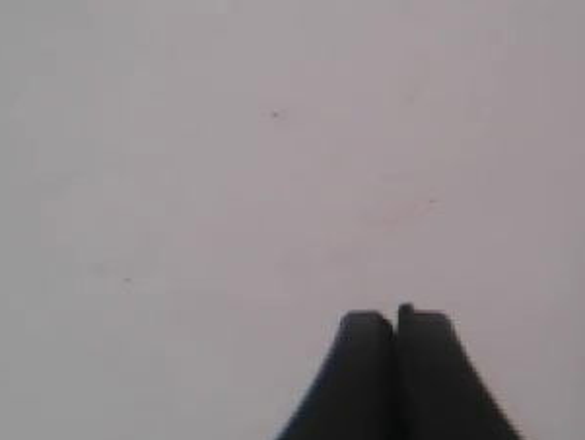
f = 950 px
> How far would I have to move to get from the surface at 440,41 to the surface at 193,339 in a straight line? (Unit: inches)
6.2 inches
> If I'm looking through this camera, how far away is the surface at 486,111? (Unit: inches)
13.6 inches
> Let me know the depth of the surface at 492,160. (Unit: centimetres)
32.9 centimetres
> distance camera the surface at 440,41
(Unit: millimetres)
372 millimetres
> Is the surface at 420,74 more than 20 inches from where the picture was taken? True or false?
false
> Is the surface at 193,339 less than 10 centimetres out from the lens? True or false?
false
